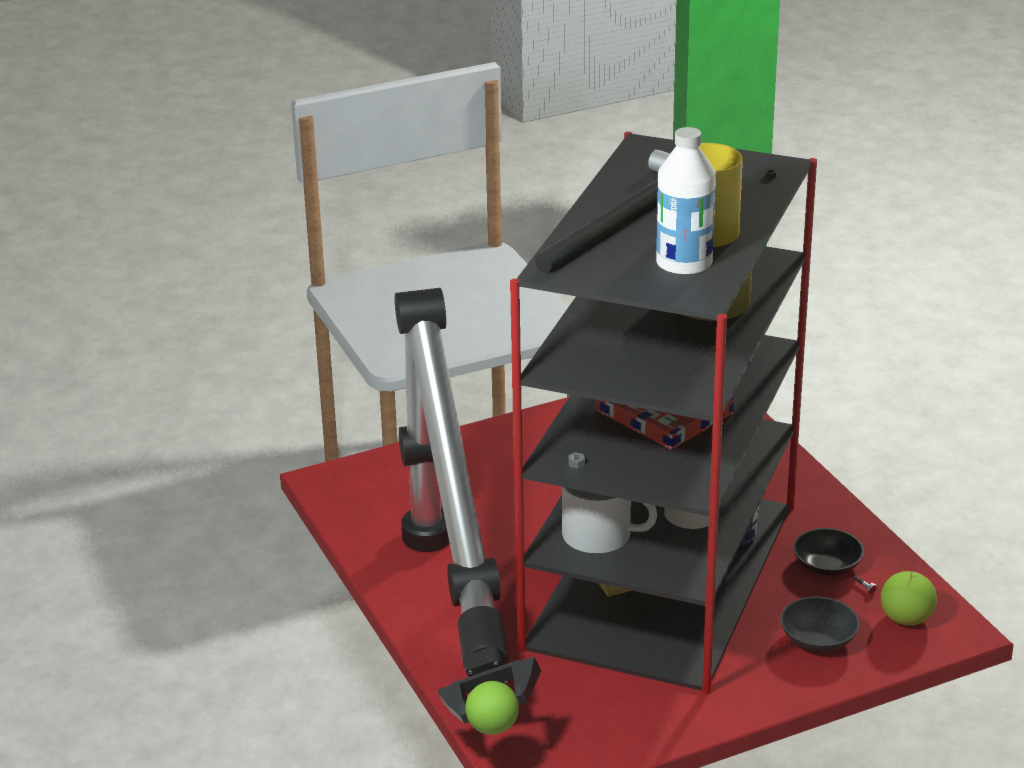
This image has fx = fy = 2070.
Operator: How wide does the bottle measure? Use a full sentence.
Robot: Width-wise, the bottle comes in at 0.07 metres.
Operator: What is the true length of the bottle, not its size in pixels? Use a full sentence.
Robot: In the real world, the longest dimension of the bottle is about 0.18 metres.
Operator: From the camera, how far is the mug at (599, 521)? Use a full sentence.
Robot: The z-distance from the camera to the mug at (599, 521) is 2.65 metres.
